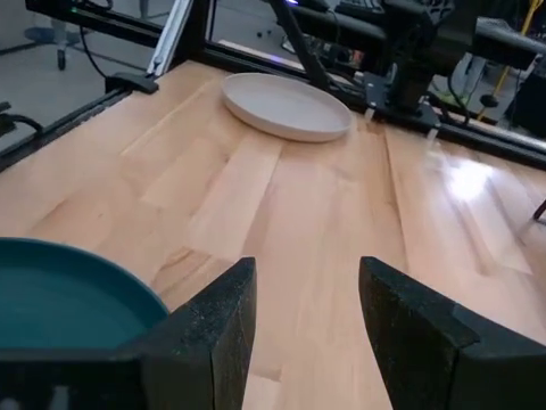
Query: Seen from the camera, which is farther off, the surface at (455, 331) or the surface at (33, 345)?
(A) the surface at (33, 345)
(B) the surface at (455, 331)
Result: (A)
Query: Which has more distance from the camera: the surface at (521, 331) or the surface at (234, 172)?
(A) the surface at (234, 172)
(B) the surface at (521, 331)
Result: (A)
Query: What's the 3D distance the surface at (234, 172) to the surface at (504, 138)?
(A) 20.7 inches
(B) 2.1 inches
(C) 9.6 inches
(D) 4.5 inches
Result: (A)
Query: Tell me how far into the scene the surface at (73, 188) sits, measured from the camera.
(A) 5.2 inches
(B) 11.2 inches
Result: (B)
Query: Distance of the surface at (504, 138) from the lens?
(A) 25.0 inches
(B) 53.8 inches
Result: (A)
Query: Using depth, how far is the surface at (73, 188) from the surface at (33, 345)?
(A) 5.4 inches
(B) 2.8 inches
Result: (A)
Query: From the camera's point of view, is the surface at (36, 100) more than 30 inches away?
(A) Yes
(B) No
Result: (A)
